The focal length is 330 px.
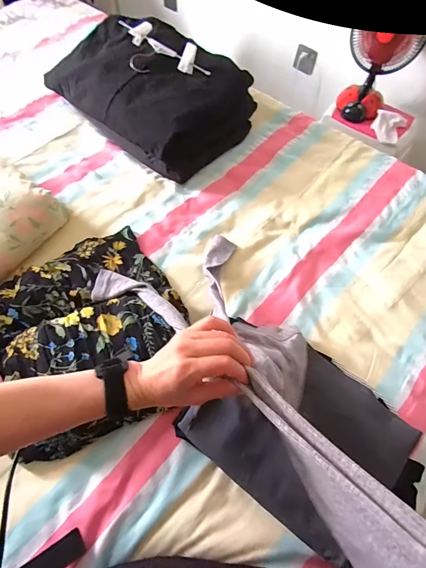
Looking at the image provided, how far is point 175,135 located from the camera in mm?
746

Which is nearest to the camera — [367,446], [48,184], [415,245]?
[367,446]

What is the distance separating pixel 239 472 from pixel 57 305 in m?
0.410

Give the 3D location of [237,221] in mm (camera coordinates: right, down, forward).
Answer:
(54, -139, 736)

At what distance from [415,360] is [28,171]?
0.916 meters

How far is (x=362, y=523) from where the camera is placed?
0.276 meters

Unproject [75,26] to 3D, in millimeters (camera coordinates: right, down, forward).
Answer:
(-481, -902, 1167)

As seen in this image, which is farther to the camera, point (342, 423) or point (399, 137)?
point (399, 137)

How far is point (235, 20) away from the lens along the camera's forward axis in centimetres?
161.9

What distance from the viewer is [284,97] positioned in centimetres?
158.9

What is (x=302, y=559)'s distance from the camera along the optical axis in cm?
44.6

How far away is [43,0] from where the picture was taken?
1.242 meters

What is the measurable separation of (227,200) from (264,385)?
0.532 meters

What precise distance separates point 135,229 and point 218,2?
156.6cm

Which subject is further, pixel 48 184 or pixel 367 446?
pixel 48 184

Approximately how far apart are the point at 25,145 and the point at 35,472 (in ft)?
2.504

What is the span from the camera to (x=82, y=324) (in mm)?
540

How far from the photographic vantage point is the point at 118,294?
1.941ft

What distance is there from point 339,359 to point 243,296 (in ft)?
0.663

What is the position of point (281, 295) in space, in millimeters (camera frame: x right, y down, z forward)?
(131, 22, 638)

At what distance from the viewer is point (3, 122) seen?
0.904 m

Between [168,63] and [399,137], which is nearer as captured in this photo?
[168,63]

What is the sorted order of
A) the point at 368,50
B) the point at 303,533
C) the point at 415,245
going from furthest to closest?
1. the point at 368,50
2. the point at 415,245
3. the point at 303,533
